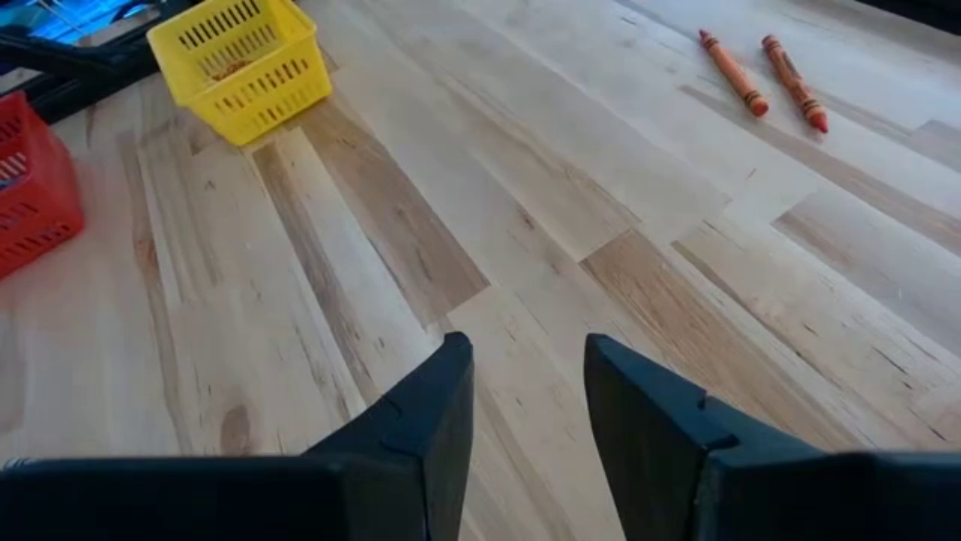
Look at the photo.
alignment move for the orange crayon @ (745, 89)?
14.8 cm right; 5.5 cm up.
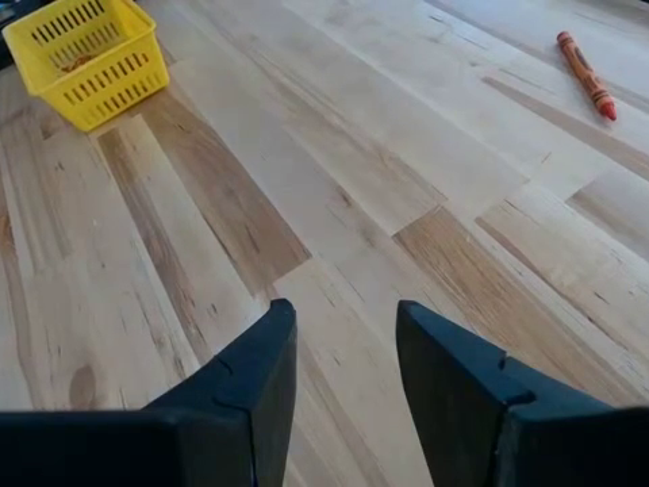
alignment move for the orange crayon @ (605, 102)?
17.5 cm right; 4.3 cm up.
